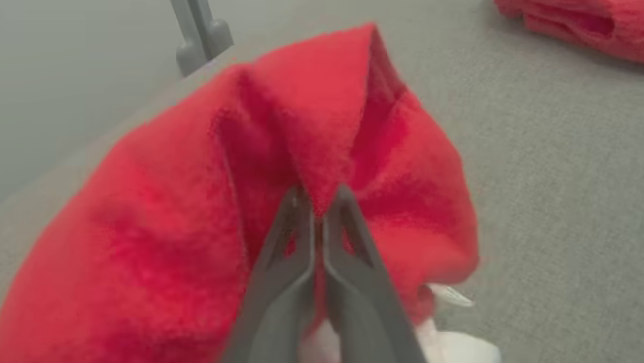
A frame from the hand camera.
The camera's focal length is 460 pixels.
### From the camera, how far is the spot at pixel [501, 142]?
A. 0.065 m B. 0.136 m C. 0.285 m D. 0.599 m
C

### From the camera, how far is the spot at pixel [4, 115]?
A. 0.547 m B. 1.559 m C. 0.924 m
A

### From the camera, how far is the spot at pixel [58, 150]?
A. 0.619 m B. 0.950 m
A

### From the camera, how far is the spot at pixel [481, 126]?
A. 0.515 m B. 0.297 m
B

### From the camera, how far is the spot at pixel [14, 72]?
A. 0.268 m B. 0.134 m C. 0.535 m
C

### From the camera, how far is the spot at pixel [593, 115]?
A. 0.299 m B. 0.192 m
A

